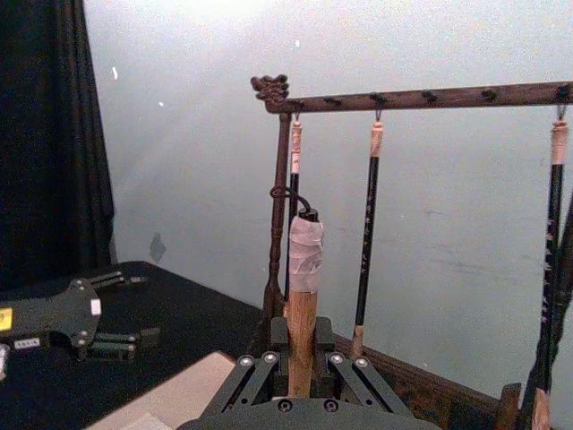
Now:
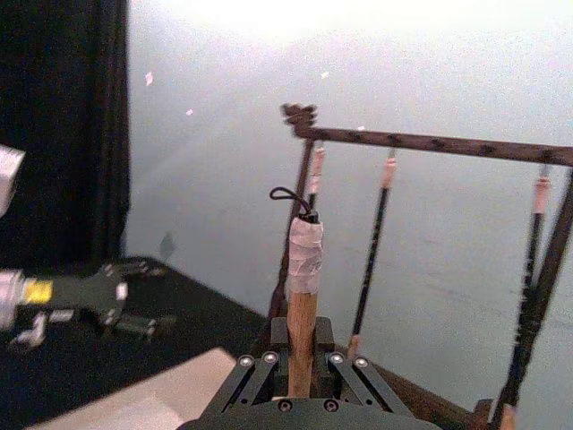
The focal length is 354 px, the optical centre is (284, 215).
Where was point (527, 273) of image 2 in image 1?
[549, 237]
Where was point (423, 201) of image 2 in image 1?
[418, 168]
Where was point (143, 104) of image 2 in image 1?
[113, 101]
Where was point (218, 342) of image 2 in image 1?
[215, 346]
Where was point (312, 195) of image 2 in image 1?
[295, 176]
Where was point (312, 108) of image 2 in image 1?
[283, 78]
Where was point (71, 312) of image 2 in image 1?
[37, 338]
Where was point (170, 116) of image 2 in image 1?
[142, 110]
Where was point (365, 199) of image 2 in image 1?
[356, 174]
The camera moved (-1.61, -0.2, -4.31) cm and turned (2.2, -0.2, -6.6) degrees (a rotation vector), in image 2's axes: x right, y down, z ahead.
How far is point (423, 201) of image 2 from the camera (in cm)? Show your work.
Match in image 1: (418, 168)
Lens distortion: small
With the camera's turn undone = (418, 168) rotated by (-2.2, 0.2, 6.6) degrees = (423, 197)
Disparity in y = 197 - 201 = -4 px, too small to triangulate
Depth ≈ 48.2 cm
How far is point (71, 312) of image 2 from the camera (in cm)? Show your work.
Match in image 1: (37, 338)
Lens distortion: small
With the camera's turn undone = (37, 338) rotated by (-2.2, 0.2, 6.6) degrees = (22, 323)
Disparity in x = 22 - 71 = -49 px
Pixels from centre = 22 - 284 = -262 px
Depth = (focal length * move right - pixels from centre * move ahead) / disparity = (354 * (-1.61) - (-262) * (-4.31)) / (-49) = (-569.94 - 1129.22) / (-49) = -1699.16 / (-49) = 34.7 cm
